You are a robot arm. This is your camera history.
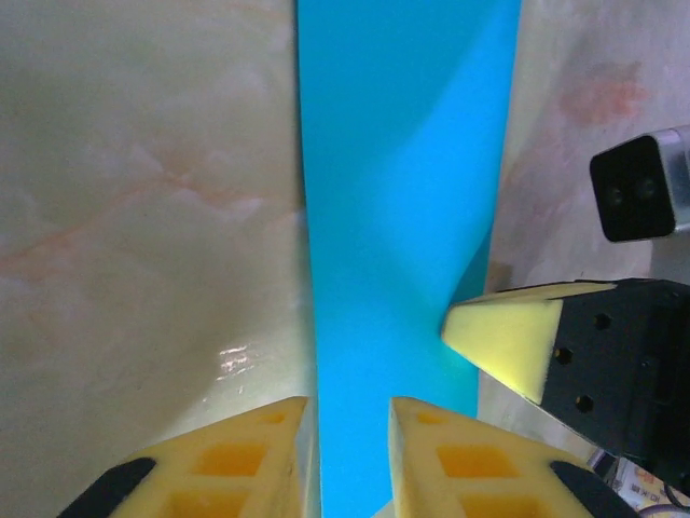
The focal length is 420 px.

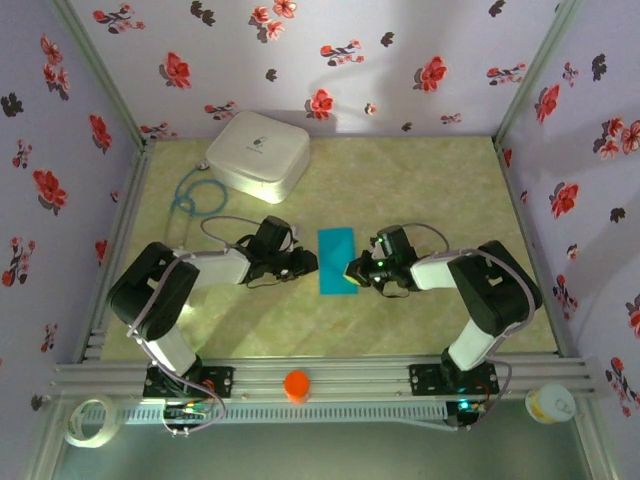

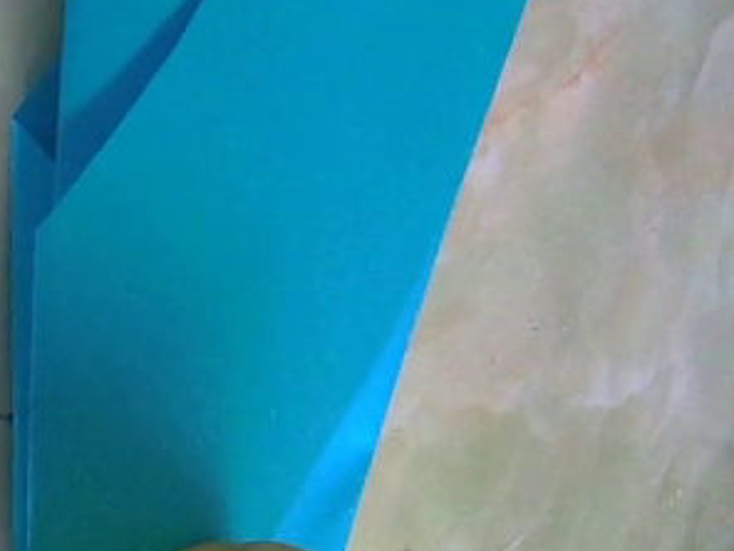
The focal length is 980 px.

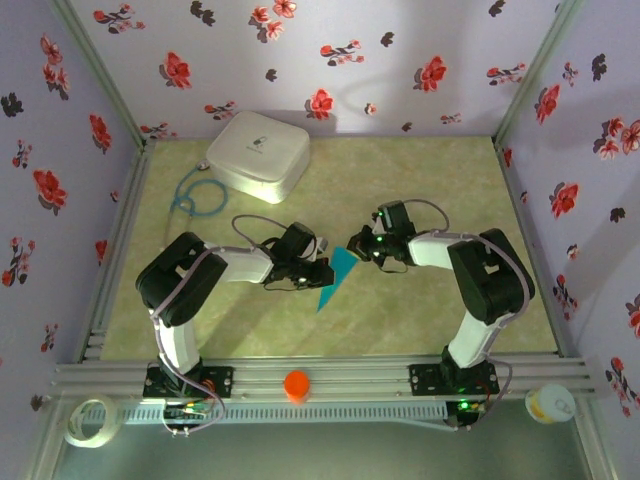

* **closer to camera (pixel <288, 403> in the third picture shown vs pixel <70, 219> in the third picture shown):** pixel <70, 219> in the third picture shown
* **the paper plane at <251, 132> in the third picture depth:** 8.2 cm
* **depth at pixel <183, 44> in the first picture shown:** 8.2 cm
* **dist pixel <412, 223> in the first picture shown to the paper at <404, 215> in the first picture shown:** 0.6 cm
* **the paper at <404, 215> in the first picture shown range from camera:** 13.7 cm
